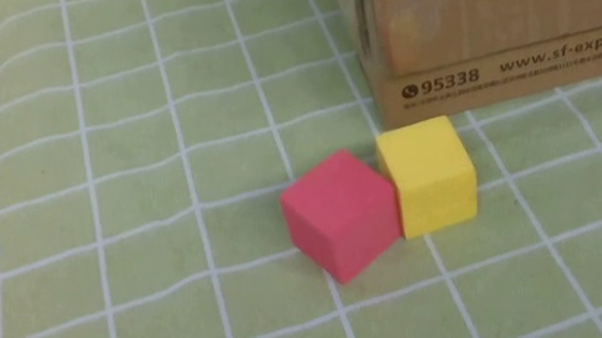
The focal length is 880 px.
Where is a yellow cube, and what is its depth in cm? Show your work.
Pixel: (422, 155)
Edge pixels: (413, 125), (447, 226)
Size in the image = √((447 - 413)² + (226 - 125)²) = 107 px
Real size ≈ 4.9 cm
Depth = focal length · real size / size in the image = 880 · 4.9 / 107 = 40.3 cm
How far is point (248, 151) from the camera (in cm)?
45.2
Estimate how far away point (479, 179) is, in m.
0.421
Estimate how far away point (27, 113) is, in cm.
49.1
